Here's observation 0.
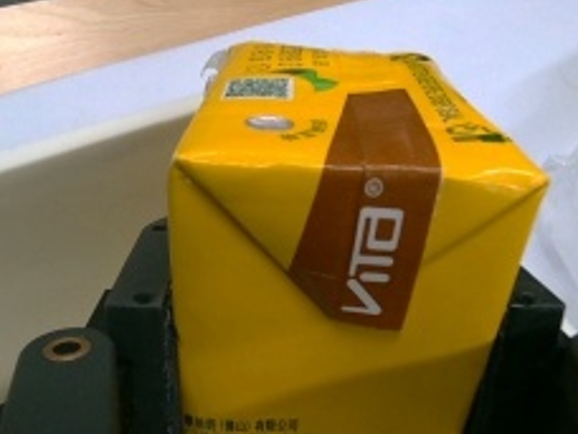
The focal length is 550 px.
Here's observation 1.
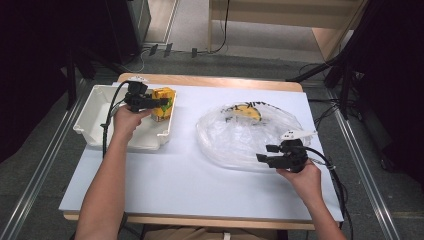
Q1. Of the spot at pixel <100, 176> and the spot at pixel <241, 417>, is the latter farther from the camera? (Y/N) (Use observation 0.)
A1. N.

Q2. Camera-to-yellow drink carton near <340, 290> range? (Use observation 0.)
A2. ~6.9 cm.

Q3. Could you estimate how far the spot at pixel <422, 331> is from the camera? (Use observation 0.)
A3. ~7.2 cm.

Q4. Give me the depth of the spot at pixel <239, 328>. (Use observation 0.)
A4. ~7.2 cm.

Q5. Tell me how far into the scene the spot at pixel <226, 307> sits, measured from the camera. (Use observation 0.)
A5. ~7.0 cm.

